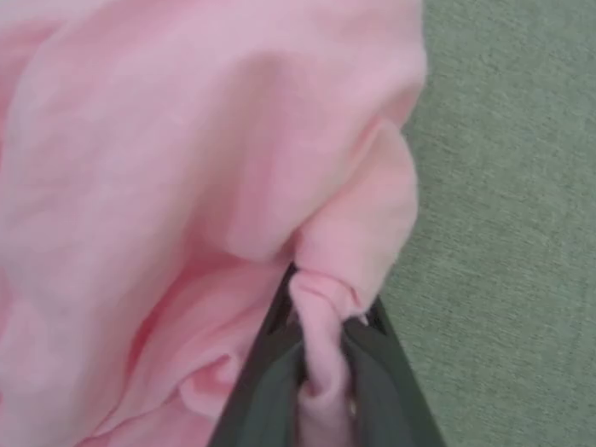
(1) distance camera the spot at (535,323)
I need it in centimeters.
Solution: 17.0 cm
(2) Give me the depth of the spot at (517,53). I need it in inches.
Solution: 7.3 in
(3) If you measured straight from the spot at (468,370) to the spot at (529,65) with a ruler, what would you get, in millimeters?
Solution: 140 mm
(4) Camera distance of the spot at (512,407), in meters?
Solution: 0.164 m
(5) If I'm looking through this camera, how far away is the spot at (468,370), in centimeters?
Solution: 16.2 cm
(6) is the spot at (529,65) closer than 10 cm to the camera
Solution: no
